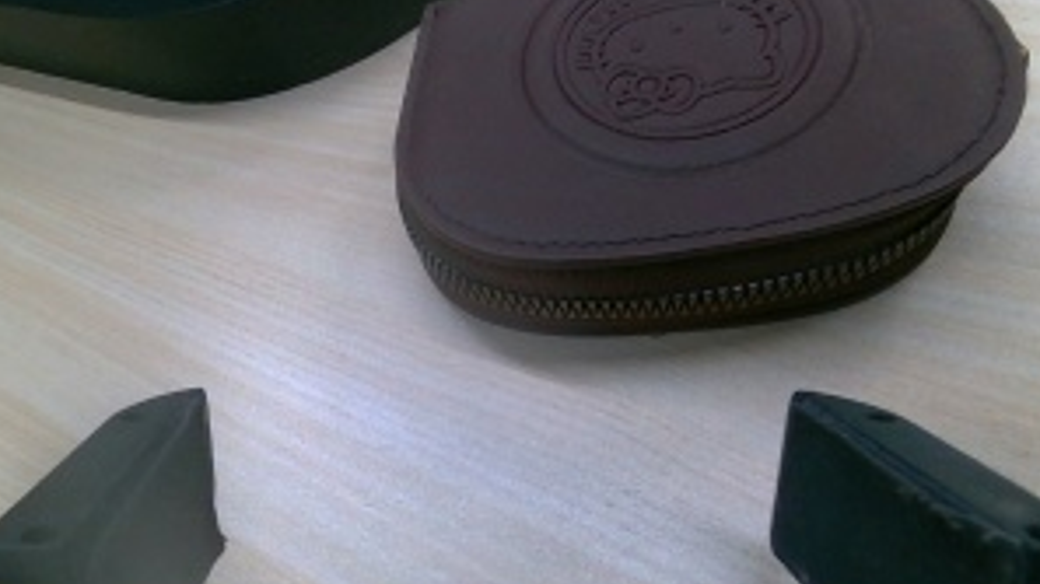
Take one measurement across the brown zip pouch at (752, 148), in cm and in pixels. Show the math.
Physical size ≈ 10.1 cm
Edge pixels: (397, 148), (999, 148)
Size in pixels = 999 - 397 = 602 px
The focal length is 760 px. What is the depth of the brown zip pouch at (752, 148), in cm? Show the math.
Depth = focal length · physical size / size in pixels = 760 · 10.1 / 602 = 12.8 cm
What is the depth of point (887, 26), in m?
0.13
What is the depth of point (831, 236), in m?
0.12
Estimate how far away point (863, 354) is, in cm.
13.3
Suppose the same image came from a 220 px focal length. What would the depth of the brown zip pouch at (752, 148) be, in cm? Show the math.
Depth = focal length · physical size / size in pixels = 220 · 10.1 / 602 = 3.7 cm
